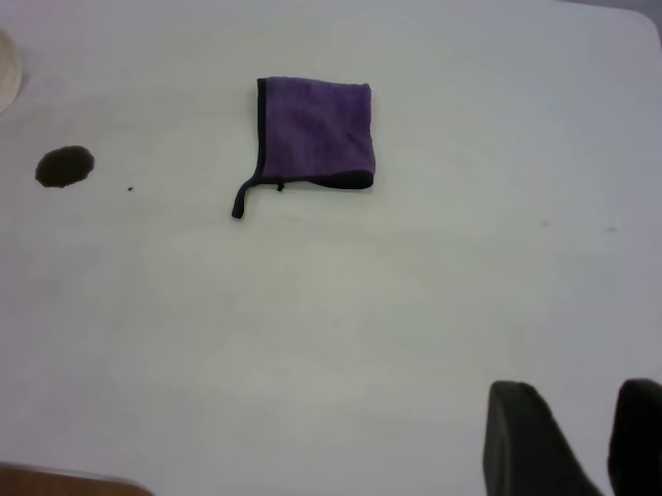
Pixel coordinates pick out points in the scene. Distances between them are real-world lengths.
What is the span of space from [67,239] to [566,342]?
42.0 centimetres

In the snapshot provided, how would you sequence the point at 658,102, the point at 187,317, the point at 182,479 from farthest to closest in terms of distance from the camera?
the point at 658,102 → the point at 187,317 → the point at 182,479

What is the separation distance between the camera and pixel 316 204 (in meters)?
0.564

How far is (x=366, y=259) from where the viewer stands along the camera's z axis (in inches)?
21.15

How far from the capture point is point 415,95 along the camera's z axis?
63.3 cm

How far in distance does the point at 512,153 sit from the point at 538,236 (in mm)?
92

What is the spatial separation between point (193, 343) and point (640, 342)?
356mm

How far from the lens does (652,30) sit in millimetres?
691

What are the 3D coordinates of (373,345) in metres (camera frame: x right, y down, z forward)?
(0.039, 0.073, 0.499)

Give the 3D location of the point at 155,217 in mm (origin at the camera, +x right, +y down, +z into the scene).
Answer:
(-148, -31, 551)

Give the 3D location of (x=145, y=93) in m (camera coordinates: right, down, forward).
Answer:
(-0.176, -0.157, 0.620)

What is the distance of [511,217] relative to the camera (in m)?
0.564

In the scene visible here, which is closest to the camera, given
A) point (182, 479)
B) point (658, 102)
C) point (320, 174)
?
point (182, 479)

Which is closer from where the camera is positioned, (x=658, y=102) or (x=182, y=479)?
(x=182, y=479)

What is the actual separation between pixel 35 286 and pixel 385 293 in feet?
0.934

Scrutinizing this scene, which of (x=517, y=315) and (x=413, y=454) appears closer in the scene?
(x=413, y=454)

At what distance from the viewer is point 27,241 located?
0.535m

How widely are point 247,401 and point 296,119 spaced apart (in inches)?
10.73

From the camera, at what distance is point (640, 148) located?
0.608 m

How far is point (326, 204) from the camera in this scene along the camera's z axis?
0.564m

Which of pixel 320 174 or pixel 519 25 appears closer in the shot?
pixel 320 174

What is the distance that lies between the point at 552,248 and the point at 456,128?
0.150 metres

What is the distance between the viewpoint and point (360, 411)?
0.472 meters
